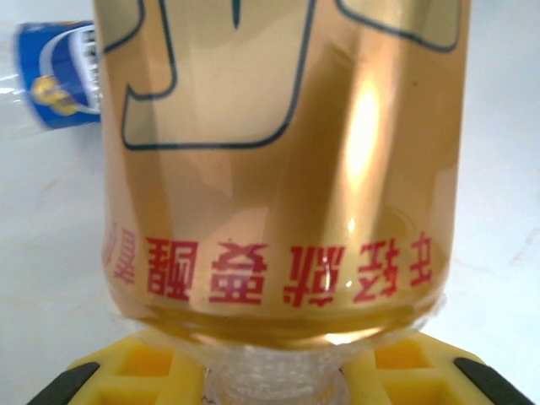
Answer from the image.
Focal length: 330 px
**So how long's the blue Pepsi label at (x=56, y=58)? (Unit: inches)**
I'd guess 2.2 in.

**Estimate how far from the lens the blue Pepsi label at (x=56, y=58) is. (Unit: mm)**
169 mm, roughly.

